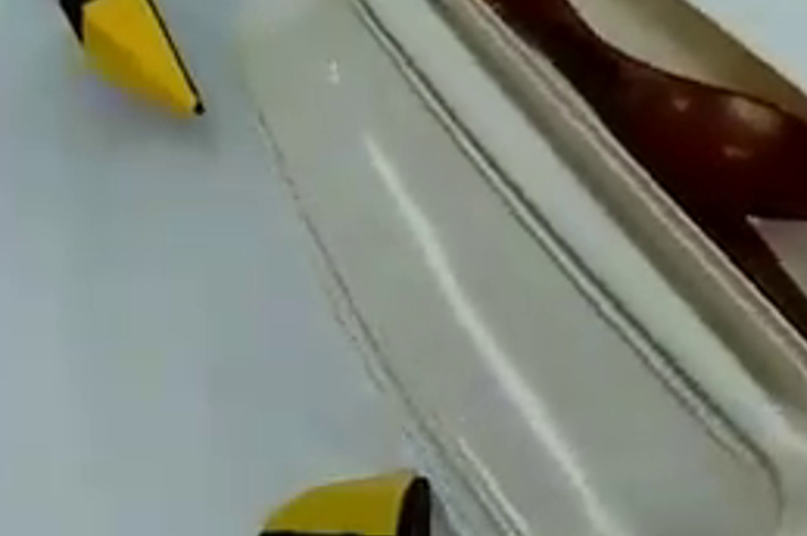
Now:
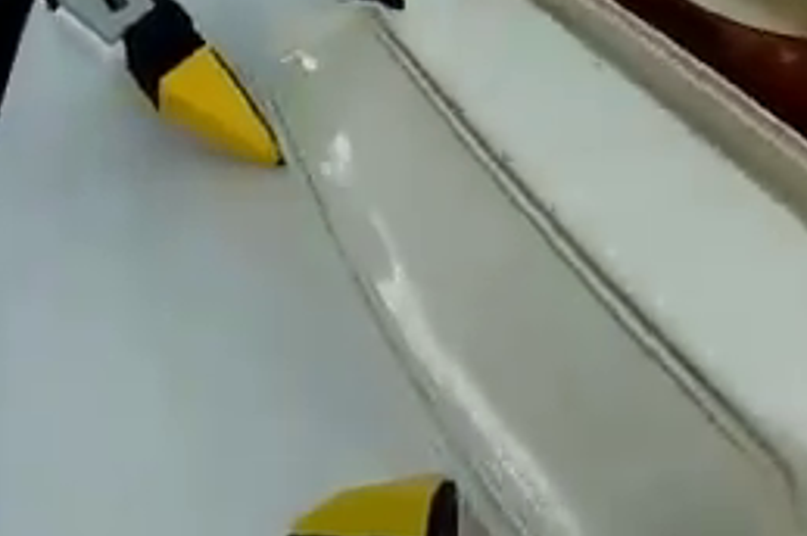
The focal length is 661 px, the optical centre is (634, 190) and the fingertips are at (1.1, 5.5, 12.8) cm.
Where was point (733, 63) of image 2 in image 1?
[622, 108]
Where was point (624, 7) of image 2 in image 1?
[520, 36]
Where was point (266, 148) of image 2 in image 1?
[184, 95]
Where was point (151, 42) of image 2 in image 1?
out of view
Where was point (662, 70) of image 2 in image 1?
[548, 108]
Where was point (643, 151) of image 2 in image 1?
[548, 177]
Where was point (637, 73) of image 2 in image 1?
[528, 107]
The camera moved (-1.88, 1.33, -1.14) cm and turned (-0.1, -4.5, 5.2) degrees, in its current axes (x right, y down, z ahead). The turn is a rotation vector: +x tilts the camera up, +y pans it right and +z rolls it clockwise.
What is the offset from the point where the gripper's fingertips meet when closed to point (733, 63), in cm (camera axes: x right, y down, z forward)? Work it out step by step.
Match in image 1: (622, 108)
Lens distortion: small
Without the rotation = (622, 108) rotated by (0.1, 4.5, -5.2) degrees = (666, 106)
Disparity in x = 666 - 733 = -67 px
Pixels from centre = 666 - 634 = 32 px
Depth = (focal length * move right - pixels from centre * move ahead) / disparity = (661 * (-1.88) - 32 * (-1.14)) / (-67) = (-1242.68 - (-36.48)) / (-67) = -1206.2 / (-67) = 18.0 cm
Right of the camera = (x - centre x) * depth / focal length = (733 - 634) * 18.0 / 661 = 2.7 cm
Down from the camera = (y - centre y) * depth / focal length = (63 - 190) * 18.0 / 661 = -3.5 cm
From the fingertips = (right, down, depth) - fingertips = (2.7, -3.5, 18.0) - (1.1, 5.5, 12.8) = (1.6, -9.0, 5.2) cm
Between the fingers? no
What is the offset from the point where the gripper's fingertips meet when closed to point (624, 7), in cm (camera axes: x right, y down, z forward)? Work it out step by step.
Match in image 1: (520, 36)
Lens distortion: small
Without the rotation = (520, 36) rotated by (0.1, 4.5, -5.2) degrees = (559, 45)
Disparity in x = 559 - 624 = -65 px
Pixels from centre = 559 - 634 = -75 px
Depth = (focal length * move right - pixels from centre * move ahead) / disparity = (661 * (-1.88) - (-75) * (-1.14)) / (-65) = (-1242.68 - 85.5) / (-65) = -1328.18 / (-65) = 20.4 cm
Right of the camera = (x - centre x) * depth / focal length = (624 - 634) * 20.4 / 661 = -0.3 cm
Down from the camera = (y - centre y) * depth / focal length = (7 - 190) * 20.4 / 661 = -5.6 cm
From the fingertips = (right, down, depth) - fingertips = (-0.3, -5.6, 20.4) - (1.1, 5.5, 12.8) = (-1.4, -11.1, 7.6) cm
Between the fingers? no
